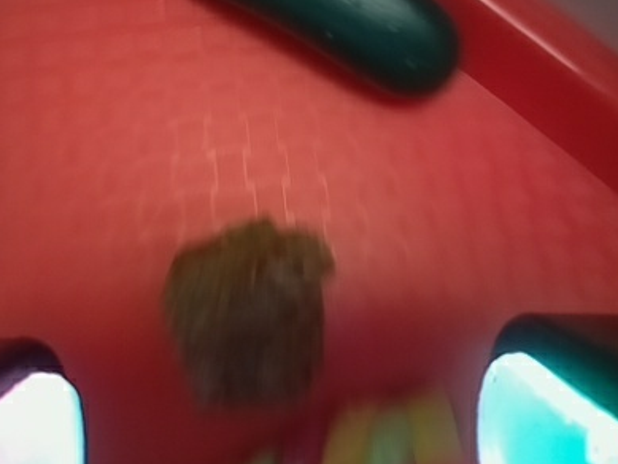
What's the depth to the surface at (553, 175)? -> 141 mm.
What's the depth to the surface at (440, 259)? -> 135 mm.
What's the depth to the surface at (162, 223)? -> 130 mm.
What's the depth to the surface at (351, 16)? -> 119 mm.
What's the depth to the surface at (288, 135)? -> 134 mm.
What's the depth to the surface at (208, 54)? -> 134 mm.
